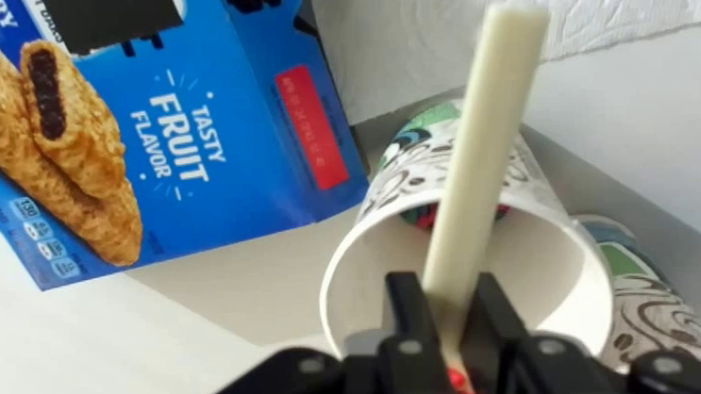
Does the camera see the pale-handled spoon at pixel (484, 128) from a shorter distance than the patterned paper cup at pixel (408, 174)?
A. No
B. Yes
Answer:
B
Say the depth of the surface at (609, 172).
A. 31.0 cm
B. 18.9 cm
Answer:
A
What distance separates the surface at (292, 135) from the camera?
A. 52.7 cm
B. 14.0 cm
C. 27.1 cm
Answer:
C
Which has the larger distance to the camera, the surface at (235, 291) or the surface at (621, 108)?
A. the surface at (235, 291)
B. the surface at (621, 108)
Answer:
A
